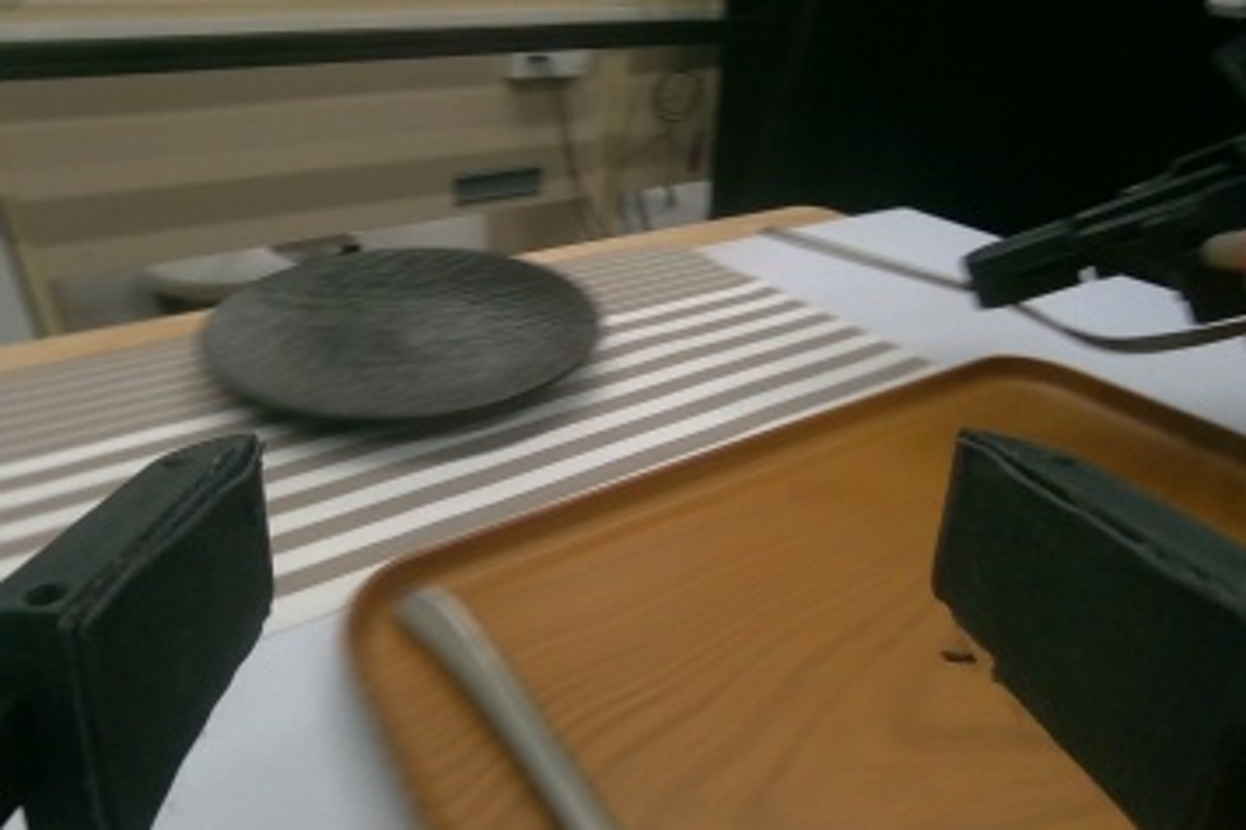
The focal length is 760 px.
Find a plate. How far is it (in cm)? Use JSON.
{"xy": [418, 334], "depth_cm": 41.8}
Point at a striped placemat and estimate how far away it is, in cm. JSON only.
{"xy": [722, 358], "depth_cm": 41.3}
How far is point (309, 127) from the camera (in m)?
1.382
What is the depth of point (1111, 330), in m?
0.454
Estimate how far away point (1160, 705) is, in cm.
6.6
